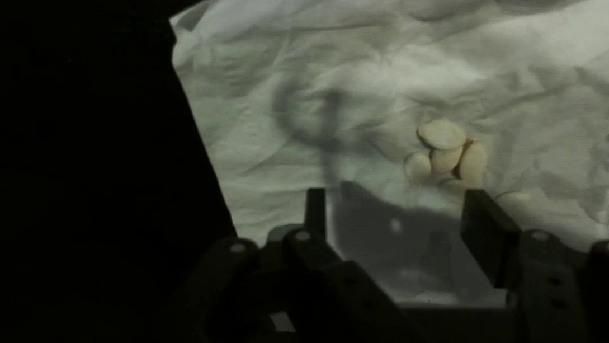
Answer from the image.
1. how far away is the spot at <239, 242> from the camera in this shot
I'd say 4.6 inches.
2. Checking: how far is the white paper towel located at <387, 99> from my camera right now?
It's about 6.8 inches away.
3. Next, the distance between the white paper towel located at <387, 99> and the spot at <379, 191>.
Roughly 1.9 inches in a straight line.
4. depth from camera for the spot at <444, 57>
6.3 inches, roughly.
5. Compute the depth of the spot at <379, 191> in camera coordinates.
The spot at <379, 191> sits about 7.8 inches away.
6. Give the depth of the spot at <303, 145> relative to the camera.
7.4 inches or so.
